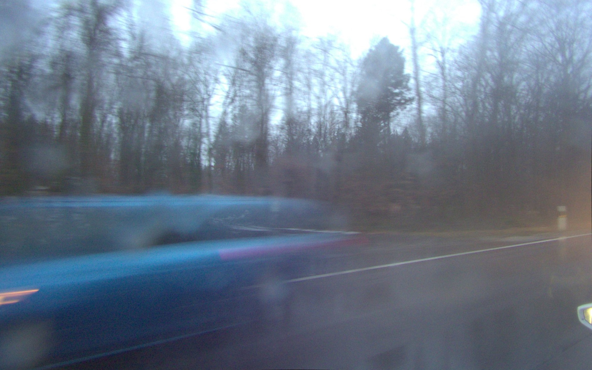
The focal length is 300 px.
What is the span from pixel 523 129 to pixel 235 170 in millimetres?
35936

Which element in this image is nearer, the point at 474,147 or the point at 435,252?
the point at 435,252

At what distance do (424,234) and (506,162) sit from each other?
57.5 feet

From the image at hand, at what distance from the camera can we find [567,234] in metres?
11.3

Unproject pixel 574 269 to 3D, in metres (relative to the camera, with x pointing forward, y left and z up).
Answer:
(5.96, -5.42, -1.54)

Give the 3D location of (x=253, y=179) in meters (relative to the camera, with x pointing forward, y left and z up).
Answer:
(35.76, 5.27, 0.92)

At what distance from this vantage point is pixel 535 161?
22113mm

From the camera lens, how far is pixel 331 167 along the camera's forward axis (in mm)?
31337

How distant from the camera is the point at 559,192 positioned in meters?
31.4

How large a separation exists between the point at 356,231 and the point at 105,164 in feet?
49.8

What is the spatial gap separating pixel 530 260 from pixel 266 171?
19.5 meters

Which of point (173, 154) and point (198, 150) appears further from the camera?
point (173, 154)

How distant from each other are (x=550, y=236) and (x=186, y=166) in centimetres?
1730

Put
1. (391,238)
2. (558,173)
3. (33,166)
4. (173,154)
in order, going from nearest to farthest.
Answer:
1. (391,238)
2. (33,166)
3. (173,154)
4. (558,173)

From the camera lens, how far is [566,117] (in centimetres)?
3116

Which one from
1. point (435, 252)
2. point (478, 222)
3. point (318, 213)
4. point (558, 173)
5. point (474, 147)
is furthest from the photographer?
point (558, 173)

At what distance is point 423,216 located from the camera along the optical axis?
1951cm

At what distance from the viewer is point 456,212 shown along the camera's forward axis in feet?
73.5

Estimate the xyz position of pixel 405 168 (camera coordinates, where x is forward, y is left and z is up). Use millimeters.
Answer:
(24245, -8571, 1429)

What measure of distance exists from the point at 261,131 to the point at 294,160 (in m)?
4.06

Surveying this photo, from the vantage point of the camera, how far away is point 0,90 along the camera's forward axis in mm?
11159

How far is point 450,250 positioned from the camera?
25.3 feet

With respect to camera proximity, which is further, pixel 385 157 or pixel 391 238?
pixel 385 157
